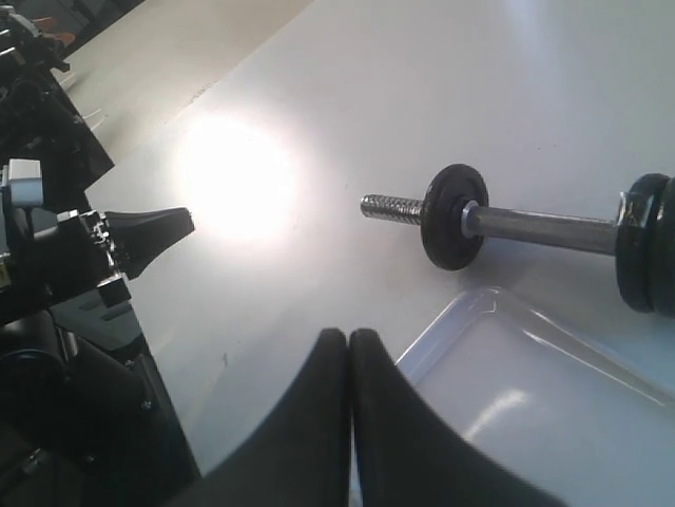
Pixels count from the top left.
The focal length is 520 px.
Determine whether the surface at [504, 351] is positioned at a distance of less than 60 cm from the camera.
yes
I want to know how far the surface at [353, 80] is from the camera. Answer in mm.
About 849 mm from the camera.
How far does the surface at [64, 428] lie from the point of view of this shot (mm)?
482 mm from the camera.
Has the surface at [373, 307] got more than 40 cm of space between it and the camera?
yes
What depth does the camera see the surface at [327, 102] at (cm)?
It's roughly 84.1 cm from the lens.
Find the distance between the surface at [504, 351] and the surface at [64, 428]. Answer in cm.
I'd say 39.9 cm.
